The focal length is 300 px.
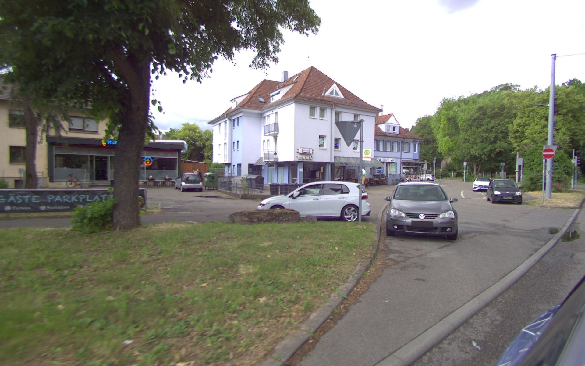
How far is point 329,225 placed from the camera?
26.3ft

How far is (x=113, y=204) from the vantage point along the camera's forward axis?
786 cm

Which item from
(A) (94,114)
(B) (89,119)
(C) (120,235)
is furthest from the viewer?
(B) (89,119)

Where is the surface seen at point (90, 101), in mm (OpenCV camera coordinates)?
(-5991, -2276, 9157)

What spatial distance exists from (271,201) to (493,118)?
6207cm

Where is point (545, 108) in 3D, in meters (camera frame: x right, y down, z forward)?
(27.14, -7.20, 31.93)

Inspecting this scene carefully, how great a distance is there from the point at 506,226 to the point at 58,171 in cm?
2978

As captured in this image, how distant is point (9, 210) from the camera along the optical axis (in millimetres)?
11208

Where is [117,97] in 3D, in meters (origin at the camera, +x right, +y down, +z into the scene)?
(-4.38, -2.03, 7.76)

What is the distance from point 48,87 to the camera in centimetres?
747

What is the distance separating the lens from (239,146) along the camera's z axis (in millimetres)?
37870

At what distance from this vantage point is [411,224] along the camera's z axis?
7663 mm

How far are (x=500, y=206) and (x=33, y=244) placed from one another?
18.9 metres

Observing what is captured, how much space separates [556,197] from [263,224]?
20.8 m

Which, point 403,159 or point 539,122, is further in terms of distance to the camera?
point 403,159

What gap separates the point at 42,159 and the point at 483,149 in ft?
219

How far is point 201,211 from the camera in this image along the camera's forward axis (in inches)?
527

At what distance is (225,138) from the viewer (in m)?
40.7

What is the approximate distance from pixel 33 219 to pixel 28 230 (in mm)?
3526

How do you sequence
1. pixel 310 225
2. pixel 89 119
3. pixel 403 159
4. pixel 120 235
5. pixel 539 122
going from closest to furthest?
pixel 120 235 < pixel 310 225 < pixel 89 119 < pixel 539 122 < pixel 403 159

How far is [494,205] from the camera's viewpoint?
16455 mm

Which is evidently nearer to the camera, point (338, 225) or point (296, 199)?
point (338, 225)

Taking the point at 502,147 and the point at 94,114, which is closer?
the point at 94,114
